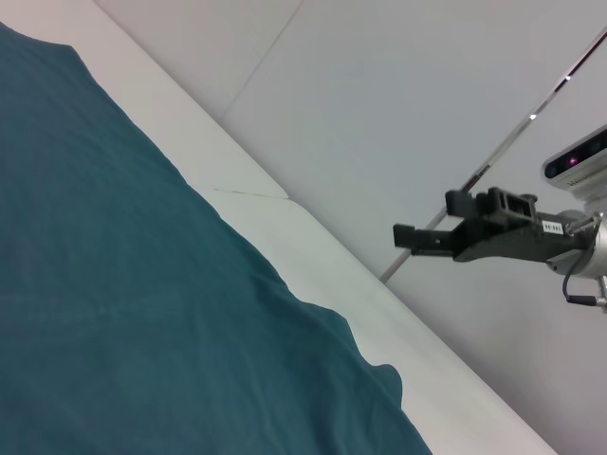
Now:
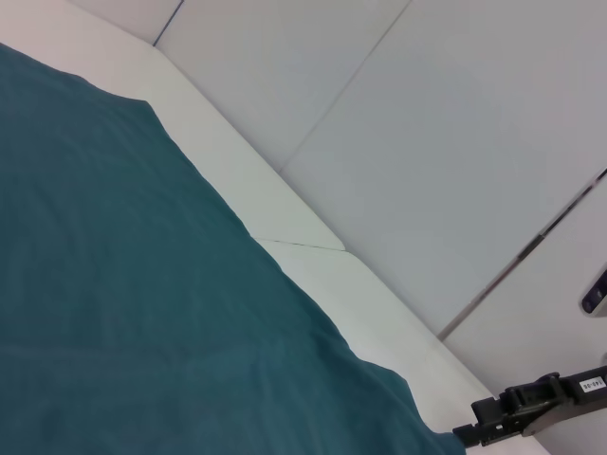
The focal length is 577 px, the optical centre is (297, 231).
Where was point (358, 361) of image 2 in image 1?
[298, 302]
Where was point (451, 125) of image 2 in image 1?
[389, 68]
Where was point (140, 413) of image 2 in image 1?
[63, 355]
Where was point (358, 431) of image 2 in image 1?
[295, 367]
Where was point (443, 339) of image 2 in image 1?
[385, 281]
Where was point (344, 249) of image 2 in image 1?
[287, 197]
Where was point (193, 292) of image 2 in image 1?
[122, 237]
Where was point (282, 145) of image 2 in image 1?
[220, 93]
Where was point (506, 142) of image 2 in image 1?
[443, 84]
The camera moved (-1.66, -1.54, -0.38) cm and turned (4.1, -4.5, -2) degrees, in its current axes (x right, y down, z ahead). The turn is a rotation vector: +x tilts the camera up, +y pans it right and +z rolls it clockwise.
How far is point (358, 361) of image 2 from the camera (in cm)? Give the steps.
In image 1: (298, 302)
Lens distortion: small
Without the rotation = (298, 302) rotated by (-4.1, 4.5, 2) degrees = (340, 345)
Disparity in x = 340 − 358 = -18 px
Pixels from centre = 340 − 297 = 43 px
Depth = (focal length × move right − pixels from centre × move ahead) / disparity = (577 × (-1.66) − 43 × (-0.38)) / (-18) = (-957.82 − (-16.34)) / (-18) = -941.48 / (-18) = 52.3 cm
